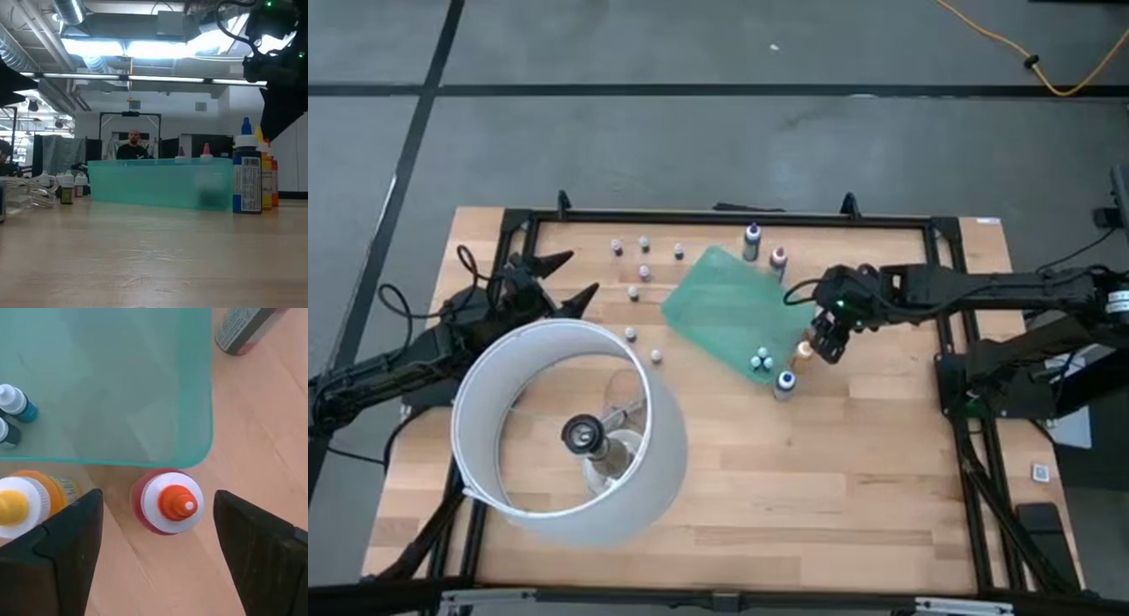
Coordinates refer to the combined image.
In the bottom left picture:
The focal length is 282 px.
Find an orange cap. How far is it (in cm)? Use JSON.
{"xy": [167, 504], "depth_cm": 12.3}
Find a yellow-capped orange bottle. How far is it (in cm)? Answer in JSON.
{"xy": [19, 504], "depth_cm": 11.4}
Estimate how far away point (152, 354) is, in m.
0.236
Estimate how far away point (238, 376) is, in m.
0.236
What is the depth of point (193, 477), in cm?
22.3
